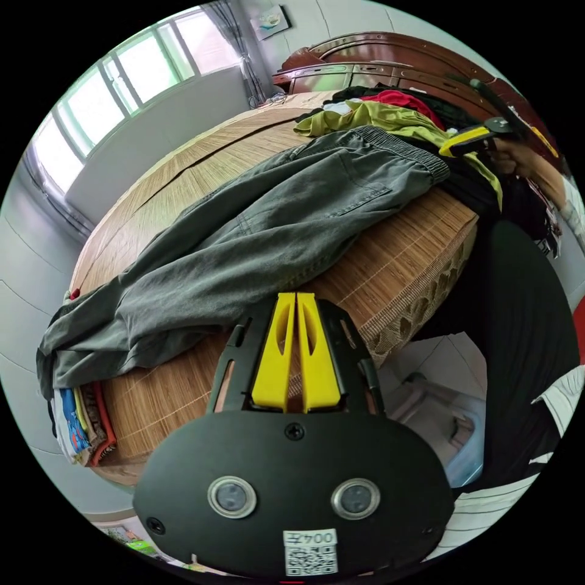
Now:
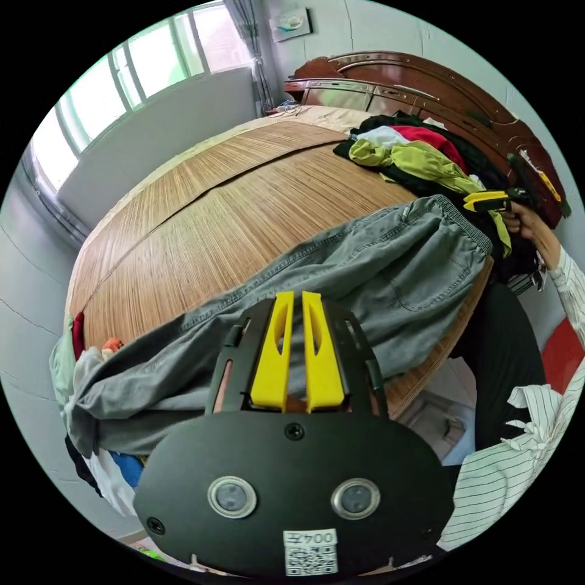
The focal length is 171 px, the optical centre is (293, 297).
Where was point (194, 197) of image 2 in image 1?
[171, 178]
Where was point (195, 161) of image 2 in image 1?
[183, 152]
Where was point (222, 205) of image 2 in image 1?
[190, 182]
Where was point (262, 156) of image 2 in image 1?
[235, 137]
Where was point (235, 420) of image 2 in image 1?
on the gripper
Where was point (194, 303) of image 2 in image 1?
hidden
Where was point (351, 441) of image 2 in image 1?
on the gripper
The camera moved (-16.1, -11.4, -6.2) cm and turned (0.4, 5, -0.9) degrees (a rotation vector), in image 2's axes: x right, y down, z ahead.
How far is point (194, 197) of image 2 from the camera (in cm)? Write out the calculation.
Match in image 1: (171, 178)
Lens distortion: too large to triangulate
Depth by eye ≈ 52.0 cm
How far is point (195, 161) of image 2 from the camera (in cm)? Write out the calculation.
Match in image 1: (183, 152)
Lens distortion: too large to triangulate
Depth by eye ≈ 72.0 cm
